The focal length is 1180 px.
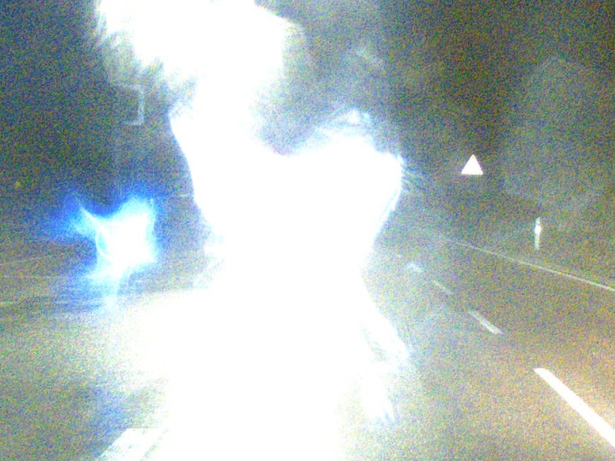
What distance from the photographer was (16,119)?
20116 mm

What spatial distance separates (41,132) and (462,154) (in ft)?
92.5

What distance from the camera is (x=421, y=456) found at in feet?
25.1

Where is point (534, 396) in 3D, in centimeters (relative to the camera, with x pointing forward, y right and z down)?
(944, 183, 128)

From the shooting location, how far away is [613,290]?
67.4 ft

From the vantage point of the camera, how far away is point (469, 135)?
46286 mm

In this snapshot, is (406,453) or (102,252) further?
(102,252)

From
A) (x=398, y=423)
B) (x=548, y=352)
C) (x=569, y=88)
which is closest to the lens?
(x=398, y=423)

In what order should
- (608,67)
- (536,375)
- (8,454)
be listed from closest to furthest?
(8,454), (536,375), (608,67)

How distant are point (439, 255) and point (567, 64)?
28.6 ft

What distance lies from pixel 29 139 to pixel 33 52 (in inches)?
54.6

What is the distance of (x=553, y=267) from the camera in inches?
1055

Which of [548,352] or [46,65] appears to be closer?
[548,352]

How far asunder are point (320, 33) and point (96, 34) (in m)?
8.89

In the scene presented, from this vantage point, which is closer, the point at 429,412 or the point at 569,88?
the point at 429,412

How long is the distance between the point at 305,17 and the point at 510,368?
60.5ft

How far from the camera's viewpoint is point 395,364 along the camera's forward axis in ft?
36.9

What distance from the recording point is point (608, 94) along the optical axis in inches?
1619

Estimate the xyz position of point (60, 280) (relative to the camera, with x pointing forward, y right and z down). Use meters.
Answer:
(20.40, -4.14, 0.81)

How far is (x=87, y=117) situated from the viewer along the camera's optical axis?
67.6 feet

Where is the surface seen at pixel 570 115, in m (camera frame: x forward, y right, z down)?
(48.42, 10.97, -4.55)

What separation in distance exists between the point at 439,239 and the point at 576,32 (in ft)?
34.4

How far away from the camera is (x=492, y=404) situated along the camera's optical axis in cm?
900
